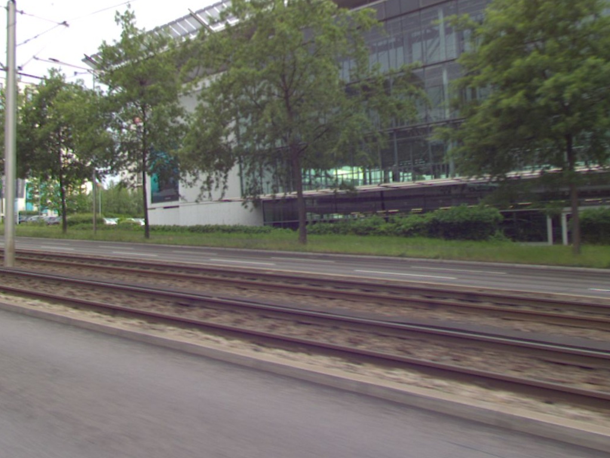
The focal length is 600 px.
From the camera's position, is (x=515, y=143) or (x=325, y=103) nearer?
(x=515, y=143)

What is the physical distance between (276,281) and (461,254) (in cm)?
1237

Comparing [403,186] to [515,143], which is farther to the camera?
[403,186]

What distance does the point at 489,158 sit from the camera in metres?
21.4

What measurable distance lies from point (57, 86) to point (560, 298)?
39803 mm

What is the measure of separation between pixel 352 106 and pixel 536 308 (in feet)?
56.7

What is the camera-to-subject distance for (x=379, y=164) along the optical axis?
26.2 meters

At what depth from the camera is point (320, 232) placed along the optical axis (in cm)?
3589

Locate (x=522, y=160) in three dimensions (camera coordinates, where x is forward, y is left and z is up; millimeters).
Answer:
(24525, -8708, 2694)

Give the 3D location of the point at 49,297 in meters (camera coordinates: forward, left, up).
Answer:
(11.13, 4.87, -1.26)

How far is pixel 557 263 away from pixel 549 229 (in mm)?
15363

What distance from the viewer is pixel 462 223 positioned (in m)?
29.5

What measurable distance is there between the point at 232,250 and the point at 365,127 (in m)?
8.70

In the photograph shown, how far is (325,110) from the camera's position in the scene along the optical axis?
25.1 metres

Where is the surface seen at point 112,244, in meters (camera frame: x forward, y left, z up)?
(35.87, 11.85, -0.93)

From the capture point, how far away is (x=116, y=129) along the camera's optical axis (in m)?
32.3

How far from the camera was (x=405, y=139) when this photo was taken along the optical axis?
41458 millimetres

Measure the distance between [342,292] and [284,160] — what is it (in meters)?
17.4

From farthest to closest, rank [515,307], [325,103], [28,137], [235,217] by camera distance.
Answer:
[235,217] > [28,137] > [325,103] > [515,307]

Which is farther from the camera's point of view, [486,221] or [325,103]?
[486,221]

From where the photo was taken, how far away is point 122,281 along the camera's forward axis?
13.1 meters

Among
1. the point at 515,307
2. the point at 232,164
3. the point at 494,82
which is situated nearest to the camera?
the point at 515,307

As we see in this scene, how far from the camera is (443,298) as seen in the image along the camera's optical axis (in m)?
10.9
